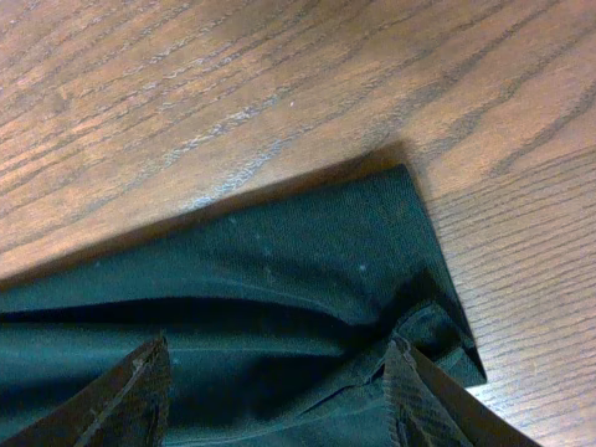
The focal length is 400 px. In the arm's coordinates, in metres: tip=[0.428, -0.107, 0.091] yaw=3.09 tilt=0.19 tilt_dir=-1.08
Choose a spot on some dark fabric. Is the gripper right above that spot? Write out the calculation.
Dark fabric: at (277, 291)
Going straight down, the gripper lands at: (300, 243)
Offset right in the picture ≈ -0.010 m
Offset up in the picture ≈ -0.025 m
Picture right, in the arm's axes = (cos(yaw), sin(yaw)) = (cos(3.09), sin(3.09)) = (-0.999, 0.052)
Picture up, in the arm's axes = (-sin(yaw), cos(yaw)) = (-0.052, -0.999)
Move = offset right · picture right + offset up · picture up = -0.010 · (-0.999, 0.052) + (-0.025) · (-0.052, -0.999) = (0.011, 0.024) m
Target = tip + move = (0.428, -0.107) + (0.011, 0.024) = (0.439, -0.083) m
Length of the move = √(0.011² + 0.024²) = 0.026 m
Lined up (within 0.02 m)? 0.026 ≥ 0.02, so no
